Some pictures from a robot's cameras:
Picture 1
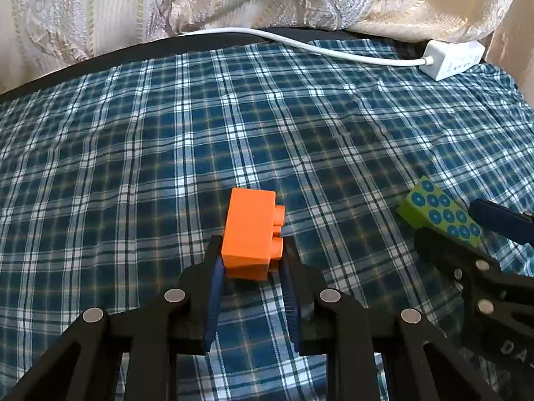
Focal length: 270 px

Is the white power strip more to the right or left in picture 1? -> Right
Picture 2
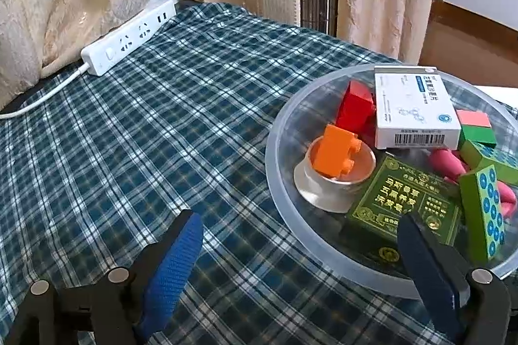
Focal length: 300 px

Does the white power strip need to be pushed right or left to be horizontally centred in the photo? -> Right
